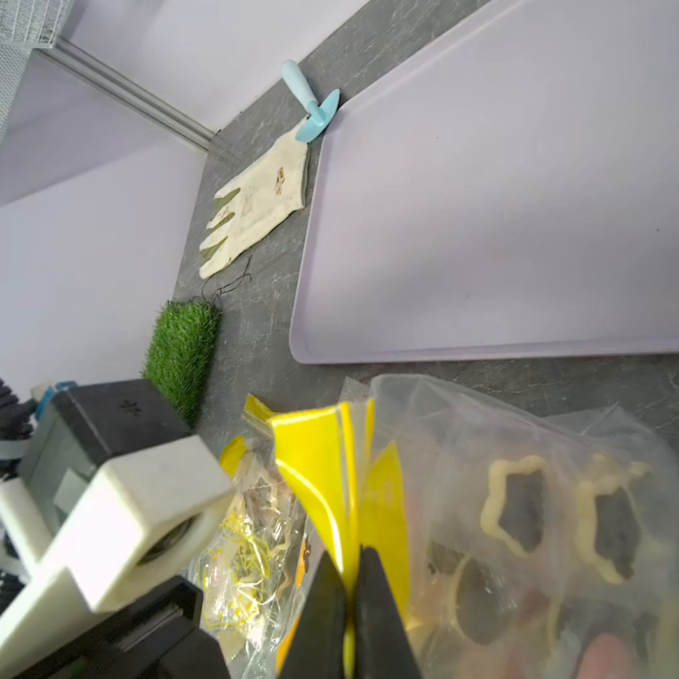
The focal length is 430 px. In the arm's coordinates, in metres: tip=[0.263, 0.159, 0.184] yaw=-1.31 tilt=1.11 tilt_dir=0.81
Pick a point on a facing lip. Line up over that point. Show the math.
Facing lip: pixel (324, 477)
Spot straight below the gripper: (608, 555)
Offset right in the picture ~ 0.008 m (measured in the arm's xy plane; from this camera angle, the point appears left of the landing spot)
Offset up in the picture ~ 0.019 m
Picture right, in the arm's axes = (cos(yaw), sin(yaw)) = (cos(-1.31), sin(-1.31)) = (0.258, -0.966)
Picture up, in the arm's axes = (-sin(yaw), cos(yaw)) = (0.966, 0.258)
Move = offset right * picture right + offset up * picture up = 0.008 * (0.258, -0.966) + 0.019 * (0.966, 0.258) = (0.020, -0.003) m
New position = tip + move = (0.263, 0.159) + (0.020, -0.003) = (0.283, 0.156) m
Length of the move = sqrt(0.020**2 + (-0.003)**2) = 0.02022 m
Lined up already (within 0.02 m)? 0.02022 >= 0.02, so no
